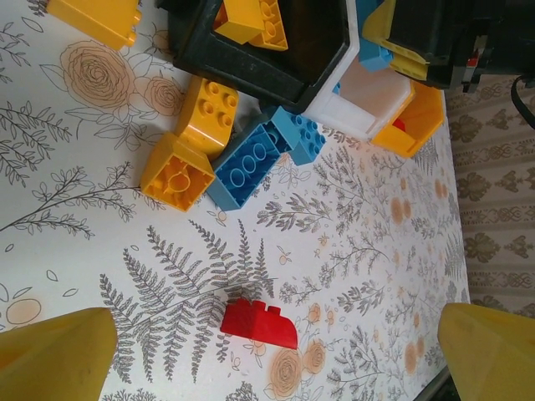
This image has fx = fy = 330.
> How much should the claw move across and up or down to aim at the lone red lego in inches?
Left by 0.4 in; down by 3.6 in
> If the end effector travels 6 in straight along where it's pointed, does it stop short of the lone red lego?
Nope
